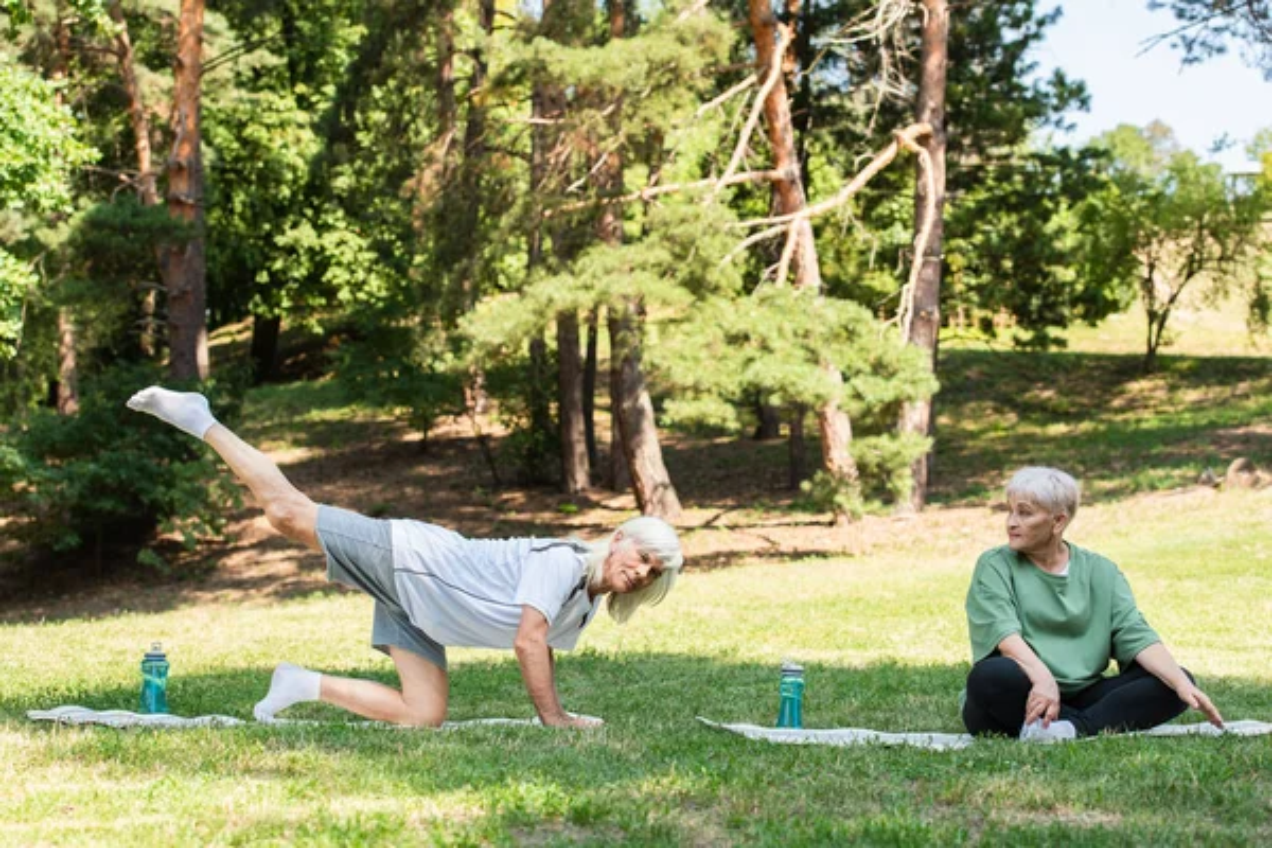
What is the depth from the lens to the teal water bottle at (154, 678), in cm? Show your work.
Edge pixels: (156, 642), (153, 714)
True span across the line of sight ≈ 35.4 cm
Span in the image = √((156 − 153)² + (714 − 642)²) = 72 px
Focal length ≈ 1480 px
Depth = focal length × true span / span in the image = 1480 × 35.4 / 72 = 727.7 cm
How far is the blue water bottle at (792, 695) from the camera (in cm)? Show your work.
Edge pixels: (793, 662), (789, 728)
True span across the line of sight ≈ 30.2 cm
Span in the image = √((793 − 789)² + (728 − 662)²) = 66 px
Depth = focal length × true span / span in the image = 1480 × 30.2 / 66 = 677.2 cm
